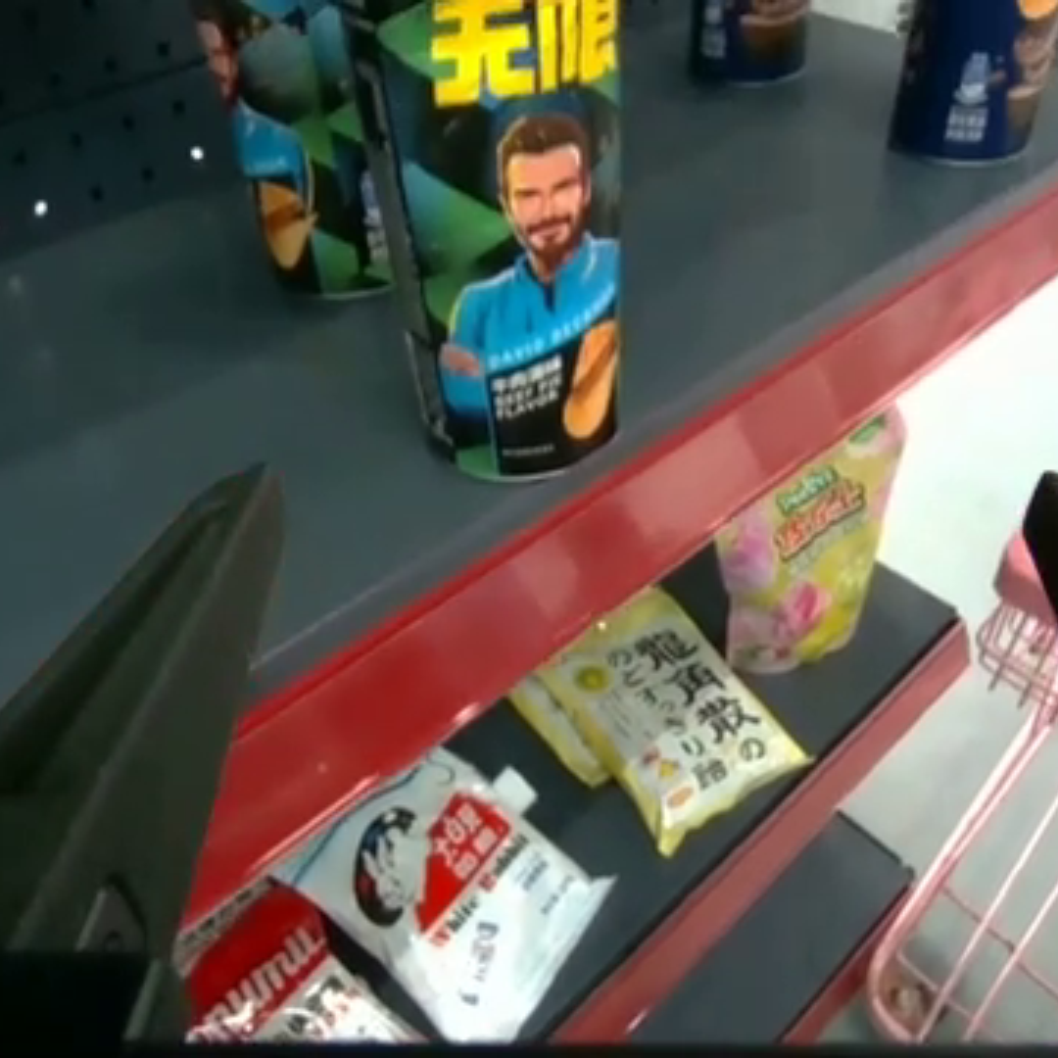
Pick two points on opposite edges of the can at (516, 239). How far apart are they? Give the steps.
Actual size: about 6.2 cm
Endpoints: (392, 239), (618, 239)
Size in the image = 618 - 392 = 226 px
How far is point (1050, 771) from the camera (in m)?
1.224
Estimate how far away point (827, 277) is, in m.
0.380
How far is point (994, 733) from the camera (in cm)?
123.3
